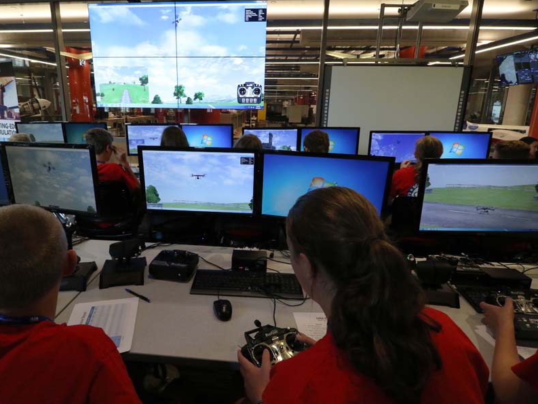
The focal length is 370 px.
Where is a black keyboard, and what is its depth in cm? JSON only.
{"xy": [245, 284], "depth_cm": 147.1}
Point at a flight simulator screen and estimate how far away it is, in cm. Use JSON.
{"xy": [179, 53], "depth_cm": 423.9}
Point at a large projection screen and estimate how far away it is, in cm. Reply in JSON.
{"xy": [391, 98], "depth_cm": 430.6}
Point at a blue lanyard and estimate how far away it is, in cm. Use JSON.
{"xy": [20, 320], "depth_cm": 88.1}
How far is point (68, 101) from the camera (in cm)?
503.3
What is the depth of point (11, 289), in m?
0.875
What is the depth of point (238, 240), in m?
1.894
